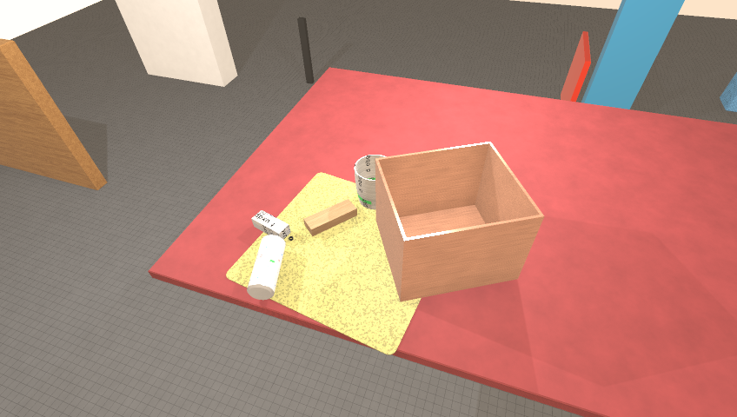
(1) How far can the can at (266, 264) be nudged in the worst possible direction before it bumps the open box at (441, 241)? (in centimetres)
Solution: 21.2 cm
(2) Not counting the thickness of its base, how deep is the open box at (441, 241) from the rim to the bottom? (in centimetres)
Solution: 18.3 cm
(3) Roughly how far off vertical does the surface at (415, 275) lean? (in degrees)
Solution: 0°
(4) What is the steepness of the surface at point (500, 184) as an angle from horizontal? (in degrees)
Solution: 90°
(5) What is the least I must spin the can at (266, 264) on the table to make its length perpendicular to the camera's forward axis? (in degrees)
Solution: 88°
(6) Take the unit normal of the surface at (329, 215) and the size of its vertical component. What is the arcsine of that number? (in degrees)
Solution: 89°
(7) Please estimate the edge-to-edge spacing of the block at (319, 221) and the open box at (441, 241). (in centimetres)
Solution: 4.9 cm
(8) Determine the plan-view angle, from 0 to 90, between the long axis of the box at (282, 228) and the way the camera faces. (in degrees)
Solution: 55°
